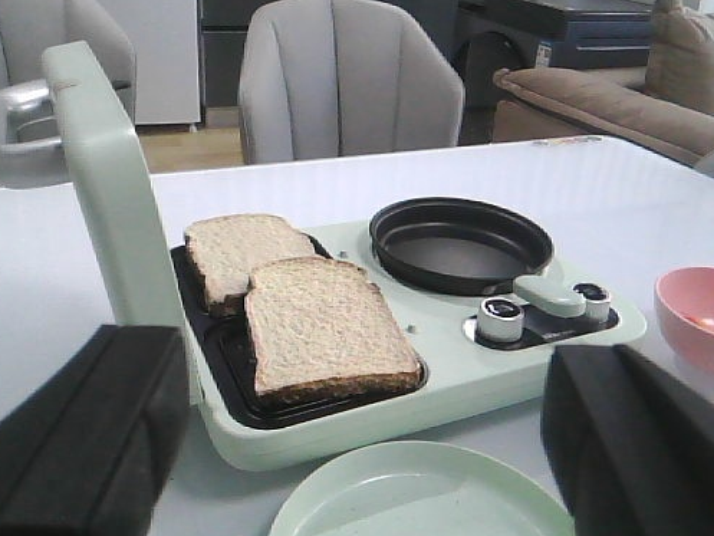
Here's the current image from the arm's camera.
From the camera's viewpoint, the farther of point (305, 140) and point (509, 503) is point (305, 140).
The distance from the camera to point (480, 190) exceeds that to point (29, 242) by 20.2 cm.
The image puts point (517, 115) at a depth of 195.5 cm.
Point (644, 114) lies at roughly 160.2 cm from the camera.
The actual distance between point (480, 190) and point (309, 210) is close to 24.4 cm.
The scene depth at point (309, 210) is 84.8 cm.
